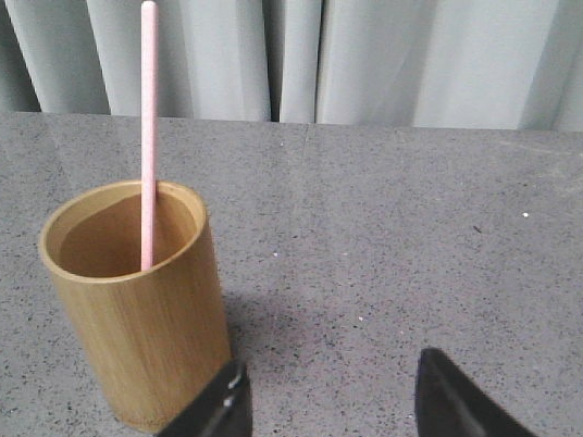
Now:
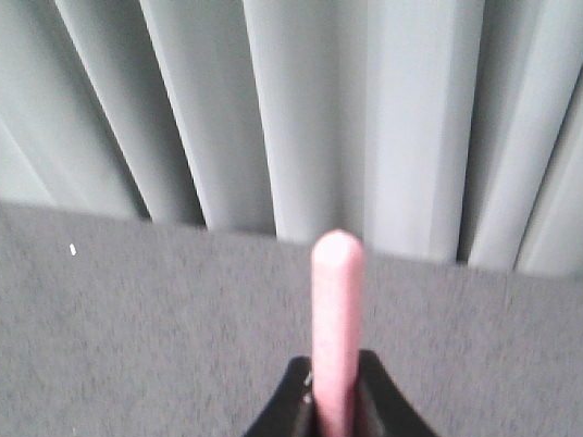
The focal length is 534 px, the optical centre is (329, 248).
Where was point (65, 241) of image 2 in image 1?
out of view
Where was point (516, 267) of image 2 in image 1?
[315, 122]
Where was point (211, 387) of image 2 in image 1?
[50, 207]
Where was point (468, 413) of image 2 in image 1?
[271, 201]
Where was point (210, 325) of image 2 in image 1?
[48, 171]
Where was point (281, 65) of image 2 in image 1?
out of view
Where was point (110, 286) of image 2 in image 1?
out of view
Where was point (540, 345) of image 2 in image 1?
[329, 161]
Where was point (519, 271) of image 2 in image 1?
[318, 123]
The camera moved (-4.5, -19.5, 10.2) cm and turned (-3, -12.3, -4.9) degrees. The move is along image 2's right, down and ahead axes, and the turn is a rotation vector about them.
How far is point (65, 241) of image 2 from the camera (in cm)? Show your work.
In image 1: out of view, so can't triangulate
Estimated depth ≈ 57.4 cm
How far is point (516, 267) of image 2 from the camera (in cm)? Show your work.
In image 1: (315, 122)
Lens distortion: small
Corrected for the turn = (315, 122) rotated by (3, 12.3, 4.9) degrees = (444, 93)
Parallax in y = 93 − 267 = -174 px
Pixels from centre = 93 − 248 = -155 px
Depth = (focal length × move down − pixels from centre × move ahead) / parallax = (534 × (-19.5) − (-155) × 10.2) / (-174) = (-10413 − (-1581)) / (-174) = -8832 / (-174) = 50.8 cm
